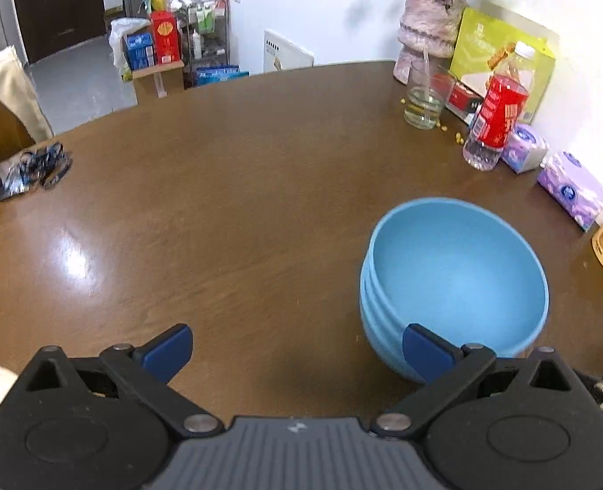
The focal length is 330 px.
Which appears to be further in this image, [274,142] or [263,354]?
[274,142]

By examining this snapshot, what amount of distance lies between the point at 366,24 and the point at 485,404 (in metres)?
1.025

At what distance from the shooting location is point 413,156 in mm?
480

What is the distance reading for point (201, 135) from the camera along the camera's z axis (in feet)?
1.544

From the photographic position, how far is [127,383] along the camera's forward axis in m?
0.071

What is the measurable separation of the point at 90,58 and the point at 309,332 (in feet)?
13.012

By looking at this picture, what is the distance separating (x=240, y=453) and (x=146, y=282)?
0.985 ft

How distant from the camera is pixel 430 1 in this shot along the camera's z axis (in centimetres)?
48.2

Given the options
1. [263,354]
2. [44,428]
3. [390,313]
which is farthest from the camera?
[263,354]

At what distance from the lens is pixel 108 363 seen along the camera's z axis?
7.8cm

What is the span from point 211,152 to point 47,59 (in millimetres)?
4614

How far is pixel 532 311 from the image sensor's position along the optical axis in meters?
0.209

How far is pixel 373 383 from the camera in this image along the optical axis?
0.883 ft

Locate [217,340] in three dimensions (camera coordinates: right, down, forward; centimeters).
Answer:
(-7.6, 8.6, 28.3)

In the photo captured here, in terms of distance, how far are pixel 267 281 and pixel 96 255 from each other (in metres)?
0.201

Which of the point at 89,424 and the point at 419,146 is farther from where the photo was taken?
the point at 419,146

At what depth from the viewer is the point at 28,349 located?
244 mm

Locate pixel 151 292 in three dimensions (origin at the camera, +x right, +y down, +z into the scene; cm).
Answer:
(-15.0, 4.8, 30.5)

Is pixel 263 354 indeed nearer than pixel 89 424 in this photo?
No

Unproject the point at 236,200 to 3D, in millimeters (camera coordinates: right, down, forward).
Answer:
(-78, -53, 391)

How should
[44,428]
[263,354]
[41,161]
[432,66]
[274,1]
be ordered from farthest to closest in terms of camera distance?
1. [274,1]
2. [432,66]
3. [41,161]
4. [263,354]
5. [44,428]

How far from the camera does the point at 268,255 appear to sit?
34.5 centimetres

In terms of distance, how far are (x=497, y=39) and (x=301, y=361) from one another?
2.067ft
